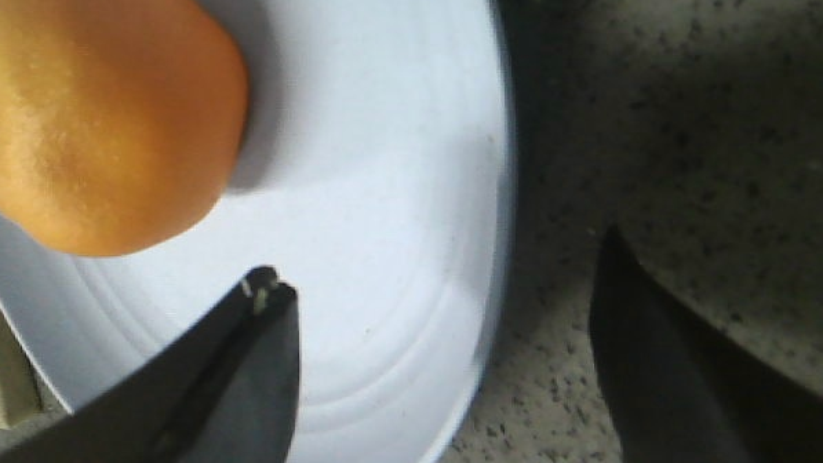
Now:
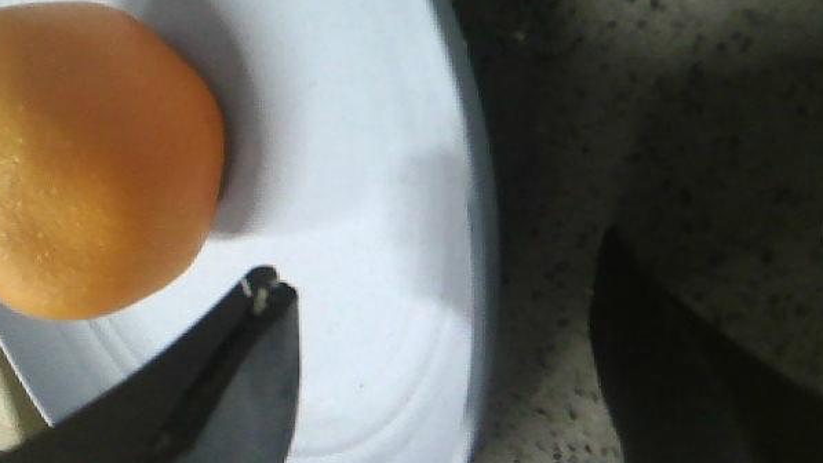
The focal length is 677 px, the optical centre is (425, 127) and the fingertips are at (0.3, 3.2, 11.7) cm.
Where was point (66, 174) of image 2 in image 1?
[110, 108]
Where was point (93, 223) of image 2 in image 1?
[130, 157]
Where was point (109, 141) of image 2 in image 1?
[149, 80]
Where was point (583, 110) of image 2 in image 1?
[592, 62]
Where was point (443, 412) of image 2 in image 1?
[451, 348]
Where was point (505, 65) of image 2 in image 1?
[520, 22]
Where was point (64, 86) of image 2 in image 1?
[109, 27]
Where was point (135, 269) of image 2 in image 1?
[165, 205]
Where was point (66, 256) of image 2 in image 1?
[102, 188]
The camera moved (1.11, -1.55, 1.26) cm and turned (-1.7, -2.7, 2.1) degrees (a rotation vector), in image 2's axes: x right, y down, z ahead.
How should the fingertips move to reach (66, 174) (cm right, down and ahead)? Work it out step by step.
In image 1: (110, 108)
Lens distortion: small
Corrected for the turn = (110, 108) rotated by (1.7, 2.7, -2.1) degrees = (147, 99)
Parallax in x = 147 - 66 = 81 px
Pixels from centre = 147 - 425 = -278 px
Depth = (focal length * move right - pixels from centre * move ahead) / parallax = (677 * 1.11 - (-278) * 1.26) / 81 = (751.47 - (-350.28)) / 81 = 1101.75 / 81 = 13.6 cm
Right of the camera = (x - centre x) * depth / focal length = (66 - 425) * 13.6 / 677 = -7.2 cm
Down from the camera = (y - centre y) * depth / focal length = (174 - 127) * 13.6 / 677 = 0.9 cm
From the fingertips = (right, down, depth) - fingertips = (-7.2, 0.9, 13.6) - (0.3, 3.2, 11.7) = (-7.5, -2.3, 1.9) cm
Between the fingers? no
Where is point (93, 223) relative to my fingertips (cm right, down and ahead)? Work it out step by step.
In image 1: (130, 157)
Lens distortion: small
Corrected for the turn = (130, 157) rotated by (1.7, 2.7, -2.1) degrees = (168, 147)
Parallax in y = 147 - 223 = -76 px
Pixels from centre = 147 - 127 = 20 px
Depth = (focal length * move down - pixels from centre * move ahead) / parallax = (677 * (-1.55) - 20 * 1.26) / (-76) = (-1049.35 - 25.2) / (-76) = -1074.55 / (-76) = 14.1 cm
Right of the camera = (x - centre x) * depth / focal length = (93 - 425) * 14.1 / 677 = -6.9 cm
Down from the camera = (y - centre y) * depth / focal length = (223 - 127) * 14.1 / 677 = 2.0 cm
From the fingertips = (right, down, depth) - fingertips = (-6.9, 2.0, 14.1) - (0.3, 3.2, 11.7) = (-7.2, -1.2, 2.4) cm
Between the fingers? no
